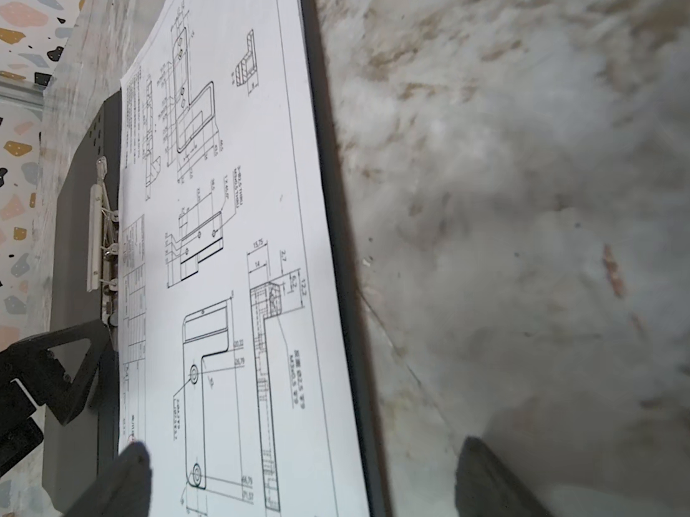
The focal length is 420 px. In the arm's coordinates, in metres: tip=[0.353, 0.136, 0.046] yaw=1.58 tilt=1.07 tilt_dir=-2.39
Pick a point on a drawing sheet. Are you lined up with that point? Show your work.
Drawing sheet: at (236, 388)
Spot straight below the gripper: (389, 439)
Error right in the picture ≈ -0.077 m
Error up in the picture ≈ 0.006 m
Picture right, in the arm's axes = (cos(yaw), sin(yaw)) = (cos(1.58), sin(1.58)) = (-0.009, 1.000)
Picture up, in the arm's axes = (-sin(yaw), cos(yaw)) = (-1.000, -0.009)
Move = error right × picture right + error up × picture up = -0.077 × (-0.009, 1.000) + 0.006 × (-1.000, -0.009) = (-0.005, -0.077) m
Target = tip + move = (0.353, 0.136) + (-0.005, -0.077) = (0.348, 0.059) m
Length of the move = √((-0.005)² + (-0.077)²) = 0.077 m
Lined up (within 0.02 m)? 0.077 ≥ 0.02, so no
